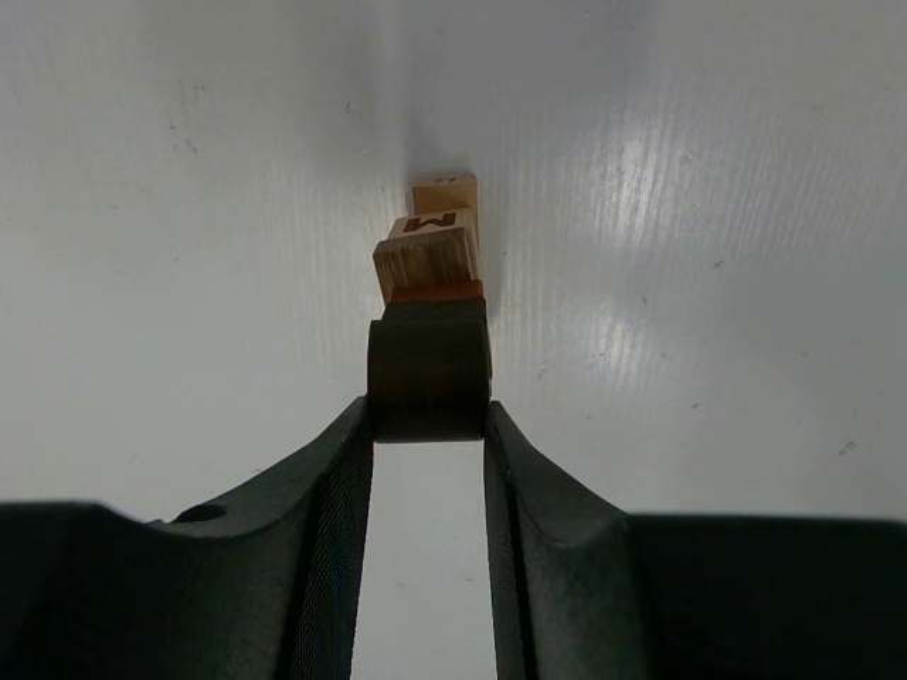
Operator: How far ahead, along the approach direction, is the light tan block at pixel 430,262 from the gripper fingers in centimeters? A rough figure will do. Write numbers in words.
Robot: Five centimetres
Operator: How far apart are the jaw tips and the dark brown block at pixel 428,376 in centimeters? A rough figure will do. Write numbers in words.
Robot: One centimetre
